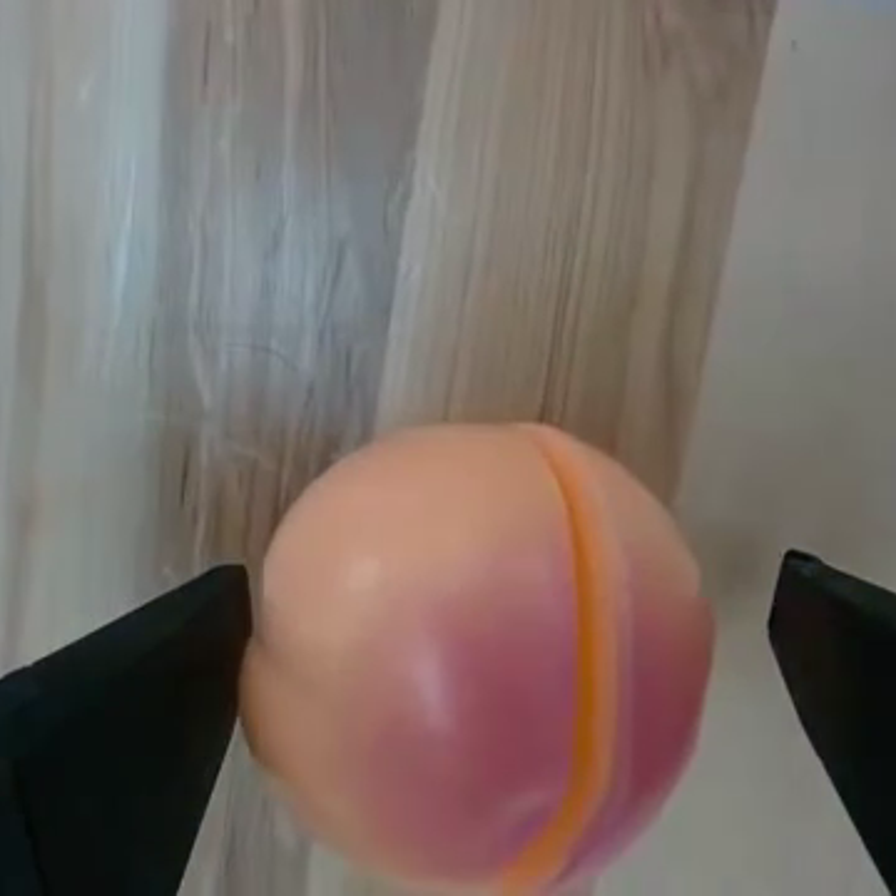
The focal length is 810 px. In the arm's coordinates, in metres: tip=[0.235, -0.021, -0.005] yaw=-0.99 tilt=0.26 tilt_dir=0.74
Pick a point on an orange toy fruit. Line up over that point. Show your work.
Orange toy fruit: pixel (476, 675)
Spot straight below the gripper: (504, 597)
Gap right in the picture: about -0.004 m
Gap up in the picture: about 0.000 m
Picture right, in the arm's axes = (cos(yaw), sin(yaw)) = (cos(-0.99), sin(-0.99)) = (0.549, -0.836)
Picture up, in the arm's axes = (-sin(yaw), cos(yaw)) = (0.836, 0.549)
Move = gap right * picture right + gap up * picture up = -0.004 * (0.549, -0.836) + 0.000 * (0.836, 0.549) = (-0.002, 0.003) m
New position = tip + move = (0.235, -0.021) + (-0.002, 0.003) = (0.233, -0.018) m
Distance to move = sqrt((-0.002)^2 + 0.003^2) = 0.004 m
Lined up already (within 0.02 m)? 0.004 < 0.02, so yes
